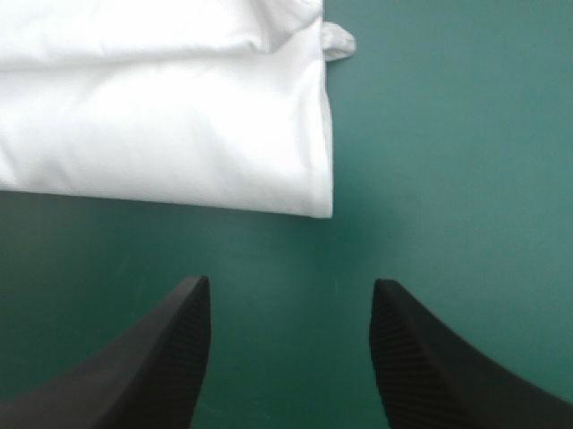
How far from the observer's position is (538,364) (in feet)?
0.752

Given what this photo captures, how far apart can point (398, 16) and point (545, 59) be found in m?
0.076

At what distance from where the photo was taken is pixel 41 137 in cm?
22.8

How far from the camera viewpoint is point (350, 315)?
23.5 centimetres

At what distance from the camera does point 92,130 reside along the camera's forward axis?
0.225 metres

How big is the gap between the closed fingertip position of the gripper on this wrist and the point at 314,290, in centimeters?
11.6

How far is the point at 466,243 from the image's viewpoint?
0.751 ft

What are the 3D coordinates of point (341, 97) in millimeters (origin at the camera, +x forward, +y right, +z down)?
(228, 29, -50)

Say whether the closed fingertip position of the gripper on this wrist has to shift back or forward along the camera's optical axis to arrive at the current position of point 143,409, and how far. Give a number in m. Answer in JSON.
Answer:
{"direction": "back", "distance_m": 0.051}

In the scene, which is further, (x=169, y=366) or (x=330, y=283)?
(x=330, y=283)

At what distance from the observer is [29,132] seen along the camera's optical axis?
229 mm

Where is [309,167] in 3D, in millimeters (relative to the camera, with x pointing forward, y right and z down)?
(211, 11, -13)

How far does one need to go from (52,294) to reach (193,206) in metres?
0.091

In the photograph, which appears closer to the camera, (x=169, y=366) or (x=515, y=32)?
(x=169, y=366)

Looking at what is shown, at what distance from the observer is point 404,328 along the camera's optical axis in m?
0.093

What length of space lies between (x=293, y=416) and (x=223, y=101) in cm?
17.2

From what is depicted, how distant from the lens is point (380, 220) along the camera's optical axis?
23.1 cm

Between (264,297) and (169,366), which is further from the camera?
(264,297)

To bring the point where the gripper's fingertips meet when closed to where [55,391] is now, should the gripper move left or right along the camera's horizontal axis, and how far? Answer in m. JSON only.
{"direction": "left", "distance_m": 0.036}

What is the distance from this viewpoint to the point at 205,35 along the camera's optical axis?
0.221 m

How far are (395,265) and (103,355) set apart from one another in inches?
6.97

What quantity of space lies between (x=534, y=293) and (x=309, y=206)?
12.5cm

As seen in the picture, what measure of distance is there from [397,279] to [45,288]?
189 millimetres

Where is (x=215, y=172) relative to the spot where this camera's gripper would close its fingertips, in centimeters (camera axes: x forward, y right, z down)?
(9.5, -3.6, -4.2)

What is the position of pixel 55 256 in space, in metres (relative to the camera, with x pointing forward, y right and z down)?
(0.241, -0.124, 0.034)
